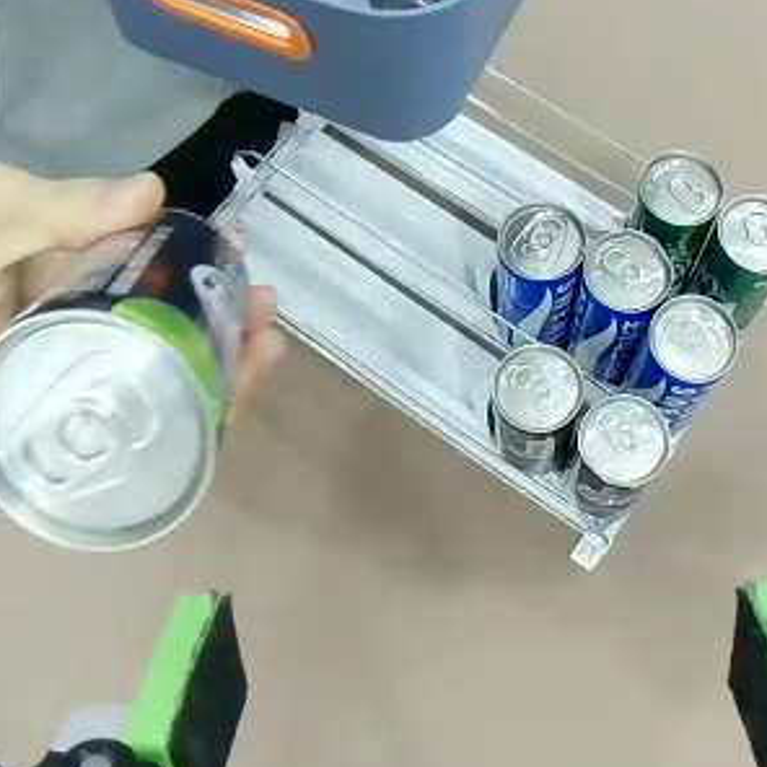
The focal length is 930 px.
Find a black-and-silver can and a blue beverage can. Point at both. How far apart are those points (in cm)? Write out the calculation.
Black-and-silver can: at (540, 382), depth: about 51.9 cm
Blue beverage can: at (625, 268), depth: about 52.6 cm
Offset across the image: about 8.1 cm
Depth offset = 52.6 - 51.9 = 0.7 cm
Total distance = sqrt(offset across the image^2 + depth offset^2) = sqrt(8.1^2 + 0.7^2) = 8.1 cm
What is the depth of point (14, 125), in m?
0.566
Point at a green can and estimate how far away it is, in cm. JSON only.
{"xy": [752, 247], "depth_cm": 53.2}
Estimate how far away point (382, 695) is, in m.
0.571
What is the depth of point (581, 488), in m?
0.558
